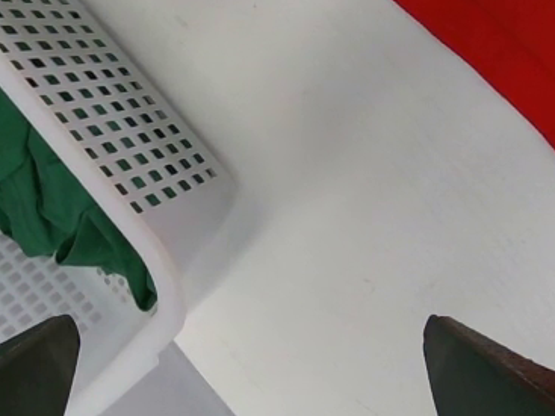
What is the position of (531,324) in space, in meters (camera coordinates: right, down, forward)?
(0.118, 0.054, 0.276)

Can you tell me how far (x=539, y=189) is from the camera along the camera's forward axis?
0.826 ft

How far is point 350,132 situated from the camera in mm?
289

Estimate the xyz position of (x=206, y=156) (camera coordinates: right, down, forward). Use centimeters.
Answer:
(-3.9, -2.7, 32.5)

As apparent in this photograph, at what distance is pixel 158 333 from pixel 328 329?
121 millimetres

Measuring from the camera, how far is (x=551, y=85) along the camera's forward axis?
0.234 m

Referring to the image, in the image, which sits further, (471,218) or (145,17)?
(145,17)

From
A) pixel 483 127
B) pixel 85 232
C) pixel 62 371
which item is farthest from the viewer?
pixel 85 232

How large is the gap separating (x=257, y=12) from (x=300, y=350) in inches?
7.76

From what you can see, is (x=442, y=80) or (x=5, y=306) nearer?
(x=442, y=80)

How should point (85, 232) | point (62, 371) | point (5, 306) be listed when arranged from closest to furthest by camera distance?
point (62, 371)
point (85, 232)
point (5, 306)

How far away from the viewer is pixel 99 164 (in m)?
0.258

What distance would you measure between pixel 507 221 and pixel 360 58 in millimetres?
97

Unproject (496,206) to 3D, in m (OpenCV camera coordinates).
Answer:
(0.096, 0.000, 0.264)

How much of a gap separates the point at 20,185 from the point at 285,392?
217 mm

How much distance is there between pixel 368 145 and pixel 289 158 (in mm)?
46

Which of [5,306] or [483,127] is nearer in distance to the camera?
[483,127]

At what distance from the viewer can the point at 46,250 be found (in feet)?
1.277

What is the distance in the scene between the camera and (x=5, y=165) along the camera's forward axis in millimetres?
363

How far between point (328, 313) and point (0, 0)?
0.769 feet

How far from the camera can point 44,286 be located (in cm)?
44.4

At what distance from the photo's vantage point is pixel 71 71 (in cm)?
28.7

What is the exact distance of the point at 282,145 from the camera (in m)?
0.313
